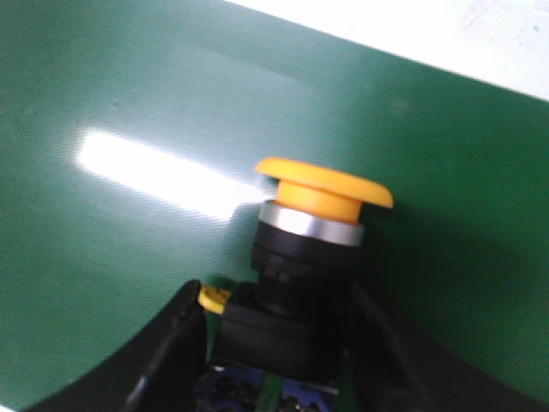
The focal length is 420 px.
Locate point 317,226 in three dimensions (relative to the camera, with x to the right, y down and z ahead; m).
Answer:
(0.011, 0.007, 0.102)

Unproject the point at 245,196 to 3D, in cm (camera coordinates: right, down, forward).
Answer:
(-0.9, 0.0, 14.0)

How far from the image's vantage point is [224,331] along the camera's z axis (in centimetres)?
8.5

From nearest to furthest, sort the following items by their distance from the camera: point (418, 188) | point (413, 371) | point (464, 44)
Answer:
point (413, 371) < point (418, 188) < point (464, 44)

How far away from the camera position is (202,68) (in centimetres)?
14.3

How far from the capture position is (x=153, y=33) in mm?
144

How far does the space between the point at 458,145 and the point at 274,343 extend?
87 millimetres

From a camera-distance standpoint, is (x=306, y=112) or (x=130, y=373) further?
(x=306, y=112)

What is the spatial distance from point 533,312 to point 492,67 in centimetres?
12.1

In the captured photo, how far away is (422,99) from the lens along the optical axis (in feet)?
0.453

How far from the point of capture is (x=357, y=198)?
10.6 cm

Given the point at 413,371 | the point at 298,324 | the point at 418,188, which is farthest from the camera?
the point at 418,188

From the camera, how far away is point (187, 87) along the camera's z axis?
0.143 metres

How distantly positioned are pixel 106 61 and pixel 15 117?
0.037m

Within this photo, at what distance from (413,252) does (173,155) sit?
0.278 feet

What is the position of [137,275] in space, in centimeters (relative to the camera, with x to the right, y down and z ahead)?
(-4.4, 2.6, 14.0)

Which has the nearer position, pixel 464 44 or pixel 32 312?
pixel 32 312

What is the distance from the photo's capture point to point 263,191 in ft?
0.459

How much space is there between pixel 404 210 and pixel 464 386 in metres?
0.074

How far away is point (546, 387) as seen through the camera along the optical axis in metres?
0.131

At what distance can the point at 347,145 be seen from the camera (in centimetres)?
13.9

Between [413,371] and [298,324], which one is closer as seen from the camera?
[413,371]

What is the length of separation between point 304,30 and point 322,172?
0.202ft
